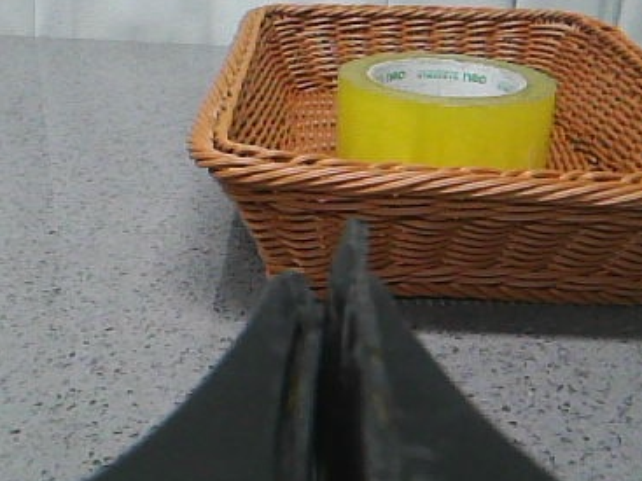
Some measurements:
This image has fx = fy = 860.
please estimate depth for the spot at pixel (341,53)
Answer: around 59.3 cm
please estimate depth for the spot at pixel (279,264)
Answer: around 34.0 cm
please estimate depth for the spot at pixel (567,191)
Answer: around 29.3 cm
